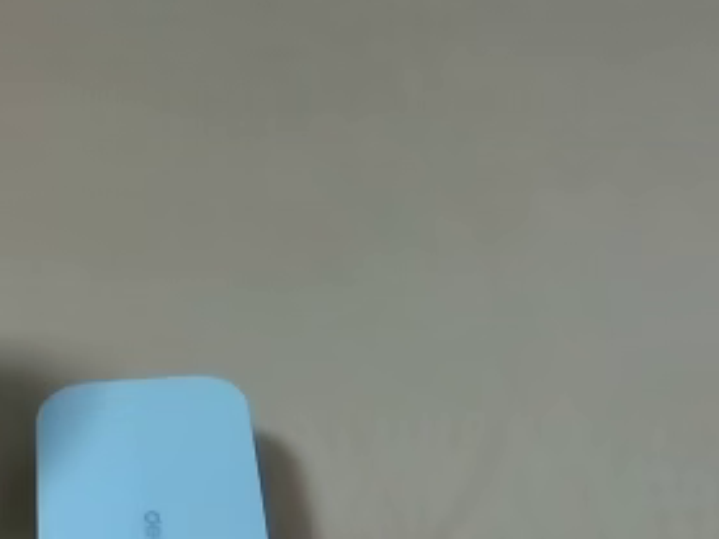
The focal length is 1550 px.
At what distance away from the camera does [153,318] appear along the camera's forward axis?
49.4cm

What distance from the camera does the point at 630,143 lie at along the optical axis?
1.832 ft

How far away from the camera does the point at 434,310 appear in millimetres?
499

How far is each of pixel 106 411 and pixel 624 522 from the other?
0.151 metres

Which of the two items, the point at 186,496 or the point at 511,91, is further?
the point at 511,91

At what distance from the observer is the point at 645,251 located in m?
0.520

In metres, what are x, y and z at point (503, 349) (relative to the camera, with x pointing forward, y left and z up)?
(0.488, -0.045, -0.025)

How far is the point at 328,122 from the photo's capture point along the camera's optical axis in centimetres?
56.3

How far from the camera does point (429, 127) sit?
0.563 metres

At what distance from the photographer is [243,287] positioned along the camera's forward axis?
1.654ft

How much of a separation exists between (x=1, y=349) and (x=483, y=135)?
0.619 ft

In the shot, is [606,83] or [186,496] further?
[606,83]

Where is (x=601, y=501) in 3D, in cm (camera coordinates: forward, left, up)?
(44.7, -7.0, -6.7)

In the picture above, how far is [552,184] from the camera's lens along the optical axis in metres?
0.542

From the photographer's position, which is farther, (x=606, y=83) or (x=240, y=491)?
(x=606, y=83)

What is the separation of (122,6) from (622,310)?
236 mm

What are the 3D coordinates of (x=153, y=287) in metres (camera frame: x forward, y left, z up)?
(0.503, 0.067, -0.006)

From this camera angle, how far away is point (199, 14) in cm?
60.7

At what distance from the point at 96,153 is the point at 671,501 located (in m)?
0.235

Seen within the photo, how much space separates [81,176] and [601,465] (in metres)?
0.208

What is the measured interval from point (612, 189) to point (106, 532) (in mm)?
225
